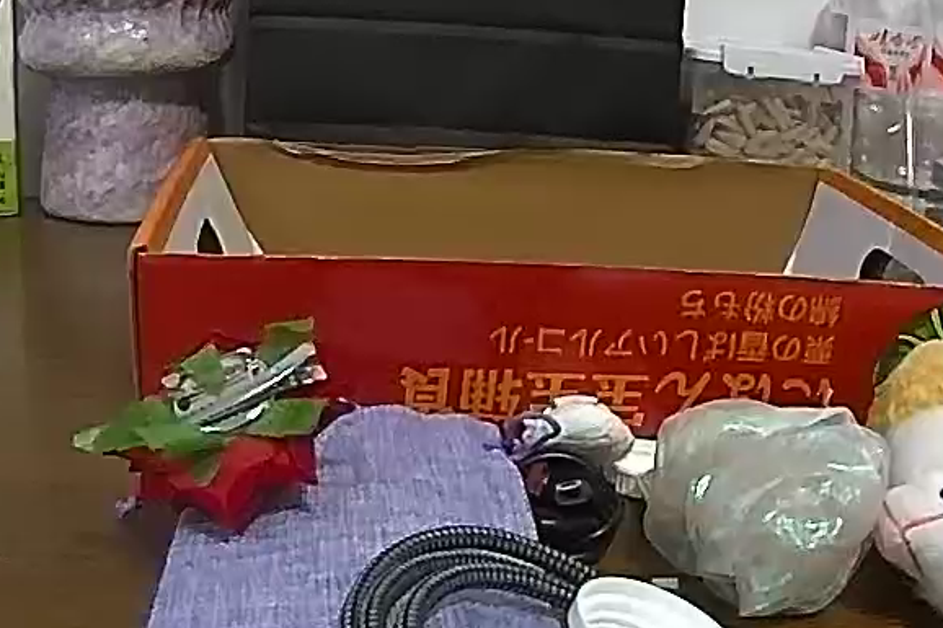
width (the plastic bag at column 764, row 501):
63 mm
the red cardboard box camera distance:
381 mm
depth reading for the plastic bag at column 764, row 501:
309 mm
